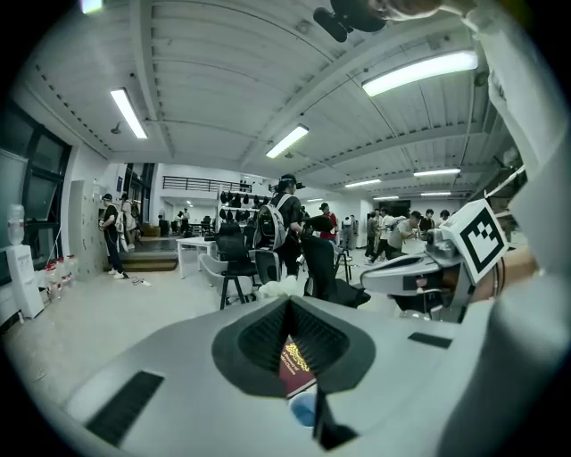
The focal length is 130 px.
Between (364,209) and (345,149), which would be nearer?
(345,149)

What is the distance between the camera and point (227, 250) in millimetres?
2004

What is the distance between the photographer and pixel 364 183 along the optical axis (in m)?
3.685

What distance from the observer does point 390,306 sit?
1.503 m

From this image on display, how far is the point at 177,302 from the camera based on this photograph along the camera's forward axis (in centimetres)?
142.7

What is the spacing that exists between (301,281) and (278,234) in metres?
1.604

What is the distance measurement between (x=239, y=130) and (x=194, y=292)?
297.0 cm

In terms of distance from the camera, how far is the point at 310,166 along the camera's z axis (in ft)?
12.288

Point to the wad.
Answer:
(279, 287)

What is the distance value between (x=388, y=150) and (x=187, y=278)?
16.113ft

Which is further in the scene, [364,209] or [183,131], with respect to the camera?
[364,209]

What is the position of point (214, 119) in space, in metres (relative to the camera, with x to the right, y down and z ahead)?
(-1.210, -1.901, 1.751)

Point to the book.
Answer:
(294, 364)

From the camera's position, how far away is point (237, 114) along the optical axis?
5.669 feet

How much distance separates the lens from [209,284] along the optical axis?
2.104 metres

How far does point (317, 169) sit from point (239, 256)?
10.158ft

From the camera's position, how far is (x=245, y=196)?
327.7cm

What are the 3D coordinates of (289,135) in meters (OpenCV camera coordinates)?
(0.064, -1.480, 1.837)

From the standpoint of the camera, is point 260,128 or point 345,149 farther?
point 345,149
